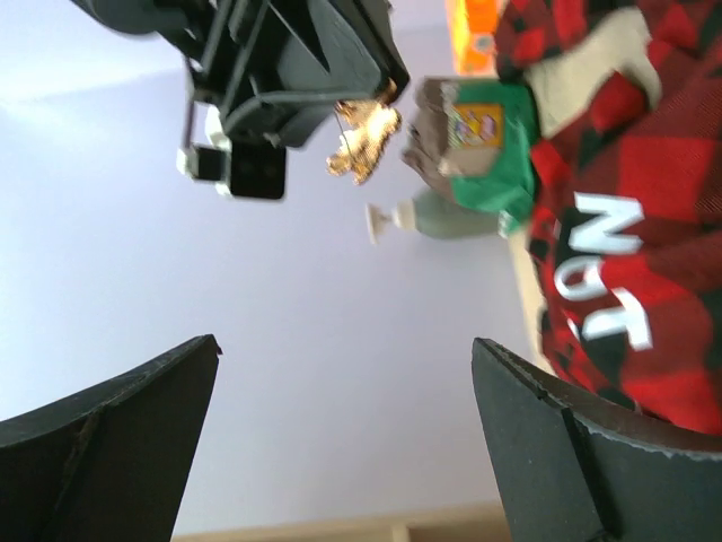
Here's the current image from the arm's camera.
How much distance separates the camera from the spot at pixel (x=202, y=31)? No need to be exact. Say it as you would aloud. Two hundred seventy-two millimetres
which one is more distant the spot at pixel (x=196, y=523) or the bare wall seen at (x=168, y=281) The bare wall seen at (x=168, y=281)
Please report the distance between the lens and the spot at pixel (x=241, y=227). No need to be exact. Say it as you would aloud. Seven hundred thirty-five millimetres
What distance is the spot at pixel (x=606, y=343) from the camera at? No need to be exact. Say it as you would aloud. Two hundred twenty-one millimetres
